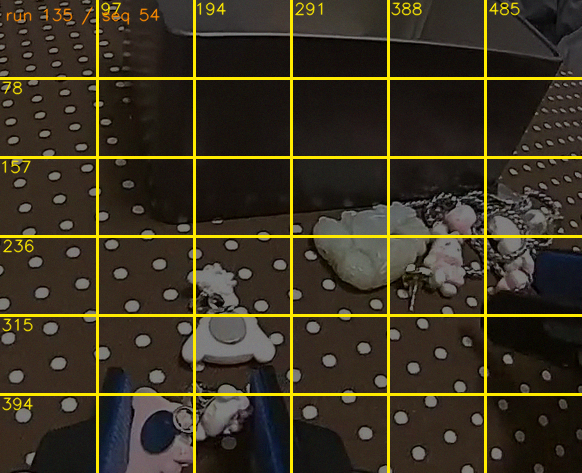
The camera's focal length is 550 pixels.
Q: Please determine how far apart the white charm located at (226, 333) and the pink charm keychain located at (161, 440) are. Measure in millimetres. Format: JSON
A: {"value_mm": 34}
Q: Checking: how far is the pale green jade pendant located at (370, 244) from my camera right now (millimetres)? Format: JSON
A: {"value_mm": 174}
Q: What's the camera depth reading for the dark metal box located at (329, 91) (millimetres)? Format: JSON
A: {"value_mm": 150}
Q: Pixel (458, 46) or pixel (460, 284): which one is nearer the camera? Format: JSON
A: {"value": "pixel (458, 46)"}
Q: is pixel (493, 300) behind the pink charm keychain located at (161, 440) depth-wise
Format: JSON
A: {"value": true}
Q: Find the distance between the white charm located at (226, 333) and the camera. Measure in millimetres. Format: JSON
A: {"value_mm": 142}
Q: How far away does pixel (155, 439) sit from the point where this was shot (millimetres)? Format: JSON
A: {"value_mm": 118}
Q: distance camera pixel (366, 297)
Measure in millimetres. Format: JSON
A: {"value_mm": 169}
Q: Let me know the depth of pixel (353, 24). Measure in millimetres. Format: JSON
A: {"value_mm": 243}
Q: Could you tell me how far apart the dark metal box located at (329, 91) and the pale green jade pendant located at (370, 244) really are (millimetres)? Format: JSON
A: {"value_mm": 51}
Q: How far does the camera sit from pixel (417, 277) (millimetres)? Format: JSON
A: {"value_mm": 176}
